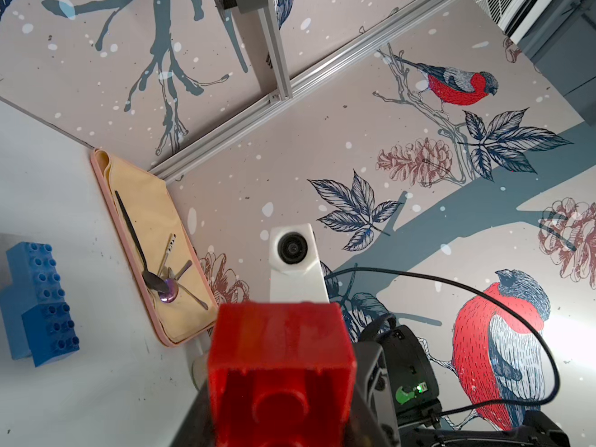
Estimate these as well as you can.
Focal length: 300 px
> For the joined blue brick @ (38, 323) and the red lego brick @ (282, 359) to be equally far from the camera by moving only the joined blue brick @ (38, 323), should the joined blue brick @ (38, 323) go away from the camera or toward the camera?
toward the camera
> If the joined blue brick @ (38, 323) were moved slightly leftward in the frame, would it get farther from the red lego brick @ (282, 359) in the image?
yes
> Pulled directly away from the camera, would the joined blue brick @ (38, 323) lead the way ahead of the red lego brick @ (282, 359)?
yes
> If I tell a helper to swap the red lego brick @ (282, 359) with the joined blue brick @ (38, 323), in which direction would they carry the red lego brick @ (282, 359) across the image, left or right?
left
